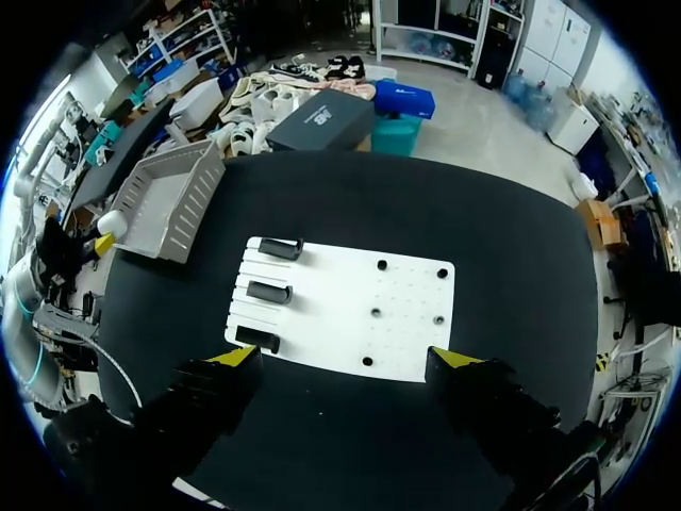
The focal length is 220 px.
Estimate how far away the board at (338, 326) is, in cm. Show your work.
True span ≈ 15.9 cm
Edges: (332, 371), (349, 248)
Span in pixels = sqrt((349 - 332)^2 + (371 - 248)^2) = 124 px
Distance from the camera = focal length * true span / span in pixels = 220 * 15.9 / 124 = 28.2 cm
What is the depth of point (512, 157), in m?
1.27
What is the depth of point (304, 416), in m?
0.24
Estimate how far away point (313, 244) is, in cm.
30.5
